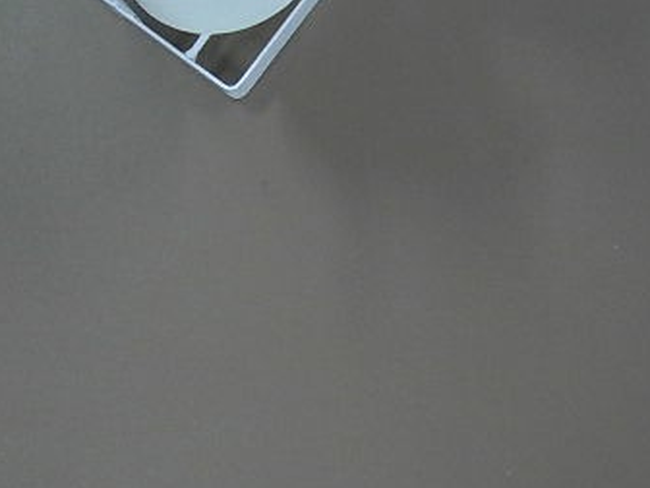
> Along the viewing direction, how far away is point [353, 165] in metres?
0.393
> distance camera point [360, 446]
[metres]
0.379
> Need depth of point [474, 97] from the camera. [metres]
0.390
